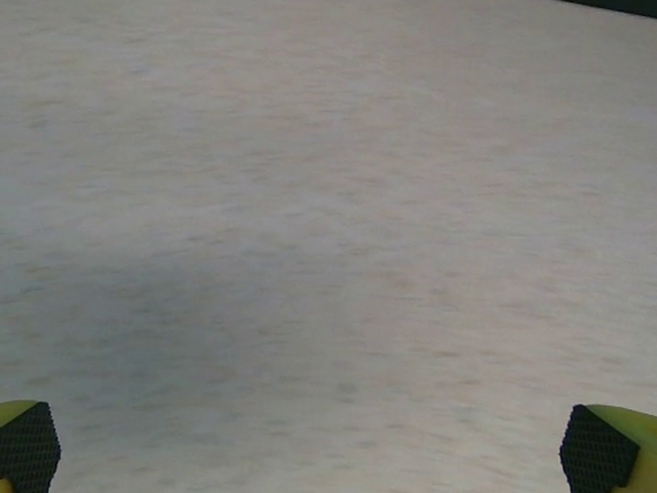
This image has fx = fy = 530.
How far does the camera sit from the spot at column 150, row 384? 24.1 cm
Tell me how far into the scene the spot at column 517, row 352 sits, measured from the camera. 30.5 cm
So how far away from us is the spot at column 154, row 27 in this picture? 37.4 cm
